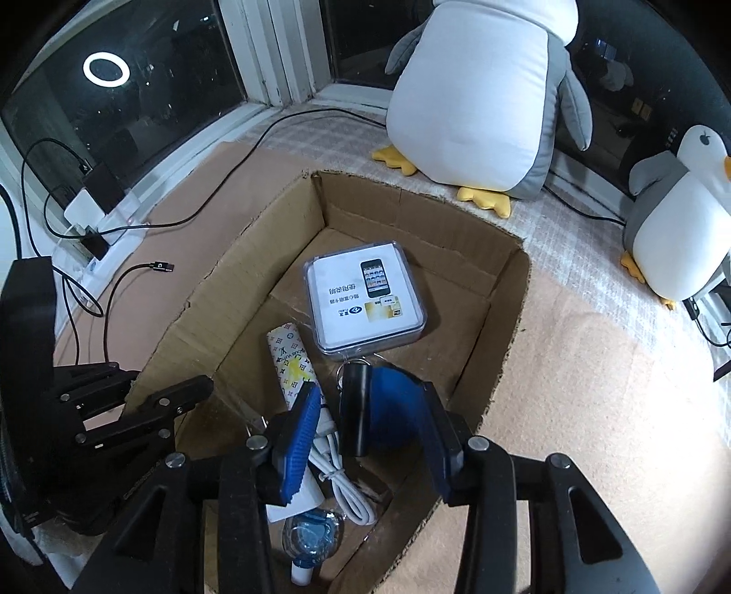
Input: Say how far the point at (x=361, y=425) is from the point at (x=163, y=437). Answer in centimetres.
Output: 11.2 centimeters
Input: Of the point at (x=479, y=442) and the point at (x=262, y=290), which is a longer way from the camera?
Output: the point at (x=262, y=290)
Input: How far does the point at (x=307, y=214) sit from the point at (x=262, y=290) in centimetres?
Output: 7.1 centimeters
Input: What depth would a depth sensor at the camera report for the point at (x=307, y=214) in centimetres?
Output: 21.3 centimeters
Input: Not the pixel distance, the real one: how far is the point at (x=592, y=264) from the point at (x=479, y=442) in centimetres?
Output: 25.9 centimeters
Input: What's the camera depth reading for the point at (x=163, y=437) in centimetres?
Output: 11.1 centimeters
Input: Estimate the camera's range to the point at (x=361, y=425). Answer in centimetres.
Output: 14.7 centimeters
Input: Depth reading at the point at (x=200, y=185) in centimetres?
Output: 30.4 centimeters
